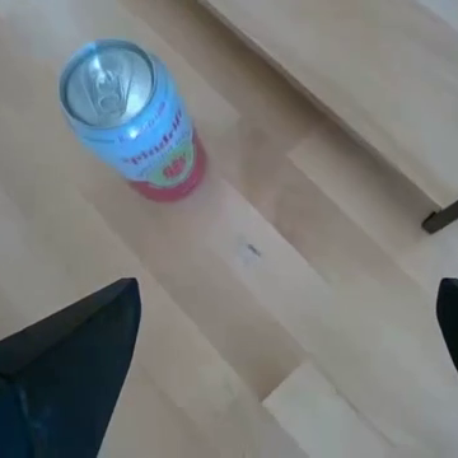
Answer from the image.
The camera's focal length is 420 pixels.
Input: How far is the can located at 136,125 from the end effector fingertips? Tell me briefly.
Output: Close to 15.4 centimeters.
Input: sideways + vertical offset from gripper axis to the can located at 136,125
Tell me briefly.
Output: You'd move 7.6 centimeters left and 3.0 centimeters up.
